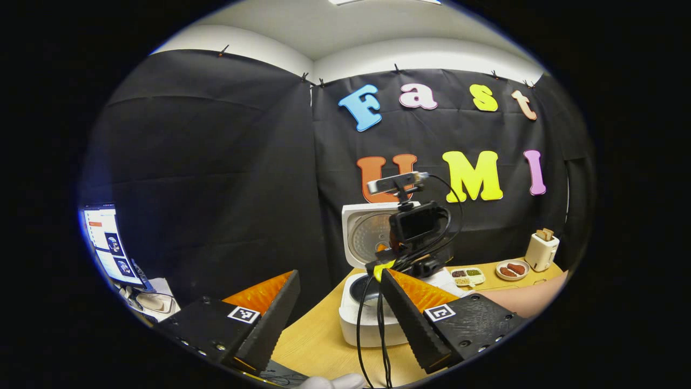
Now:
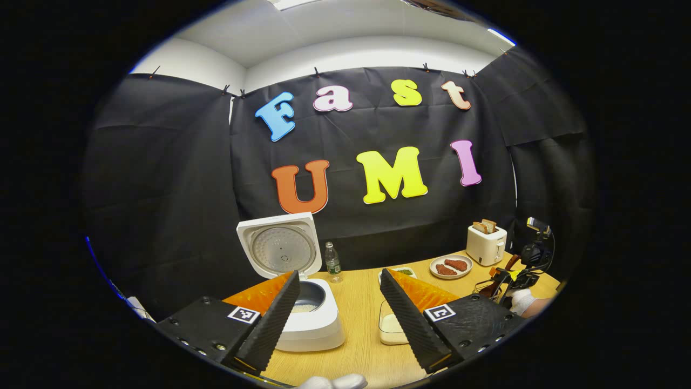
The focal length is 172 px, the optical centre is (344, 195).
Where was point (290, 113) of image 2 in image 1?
[376, 106]
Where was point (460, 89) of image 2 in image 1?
[526, 99]
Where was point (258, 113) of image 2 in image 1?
[341, 103]
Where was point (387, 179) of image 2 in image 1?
[469, 180]
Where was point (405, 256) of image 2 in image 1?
[474, 257]
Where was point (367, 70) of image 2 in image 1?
[445, 72]
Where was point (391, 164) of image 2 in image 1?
[473, 166]
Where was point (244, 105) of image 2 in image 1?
[325, 93]
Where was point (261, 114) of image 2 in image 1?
[345, 103]
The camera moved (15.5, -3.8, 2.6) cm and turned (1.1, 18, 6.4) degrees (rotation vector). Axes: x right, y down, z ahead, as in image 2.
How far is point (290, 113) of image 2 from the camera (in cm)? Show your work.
In image 1: (376, 106)
Lens distortion: too large to triangulate
Estimated depth ≈ 84.3 cm
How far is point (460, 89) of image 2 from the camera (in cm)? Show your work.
In image 1: (526, 99)
Lens distortion: too large to triangulate
Estimated depth ≈ 66.6 cm
